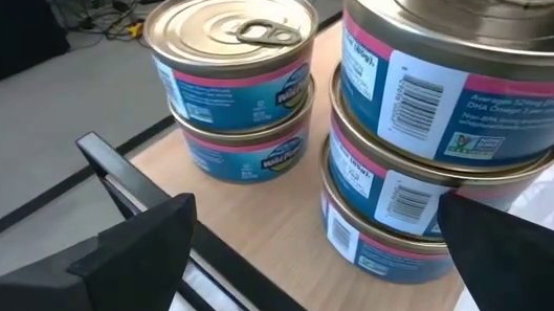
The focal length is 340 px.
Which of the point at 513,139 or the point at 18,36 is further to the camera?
the point at 18,36

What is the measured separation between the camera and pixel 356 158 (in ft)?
0.390

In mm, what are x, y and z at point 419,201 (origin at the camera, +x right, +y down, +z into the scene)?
(49, 16, 115)

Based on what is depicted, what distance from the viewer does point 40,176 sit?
1546mm

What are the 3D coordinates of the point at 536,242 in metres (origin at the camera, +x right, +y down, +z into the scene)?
(0.055, 0.018, 0.070)

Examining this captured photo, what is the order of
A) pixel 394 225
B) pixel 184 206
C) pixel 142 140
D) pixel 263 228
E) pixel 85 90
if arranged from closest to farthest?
pixel 184 206, pixel 394 225, pixel 263 228, pixel 142 140, pixel 85 90

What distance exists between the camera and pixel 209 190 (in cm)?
20.4

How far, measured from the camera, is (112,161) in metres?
0.179

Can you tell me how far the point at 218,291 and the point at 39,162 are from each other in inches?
65.60

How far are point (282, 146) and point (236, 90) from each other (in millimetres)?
50

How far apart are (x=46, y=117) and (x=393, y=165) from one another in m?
2.137

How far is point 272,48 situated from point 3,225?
1670mm

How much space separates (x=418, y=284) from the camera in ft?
0.538

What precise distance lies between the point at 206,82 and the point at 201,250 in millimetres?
75

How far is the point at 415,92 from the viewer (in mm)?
89

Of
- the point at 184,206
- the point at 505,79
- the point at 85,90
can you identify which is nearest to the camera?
the point at 505,79

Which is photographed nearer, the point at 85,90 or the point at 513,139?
the point at 513,139

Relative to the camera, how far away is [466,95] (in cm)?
8.3

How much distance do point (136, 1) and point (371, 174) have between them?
10.263 ft

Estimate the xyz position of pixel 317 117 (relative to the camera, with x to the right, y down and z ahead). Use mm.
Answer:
(30, -28, 251)

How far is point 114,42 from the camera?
7.663 ft

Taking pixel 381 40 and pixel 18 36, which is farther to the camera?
pixel 18 36

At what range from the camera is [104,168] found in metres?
0.179
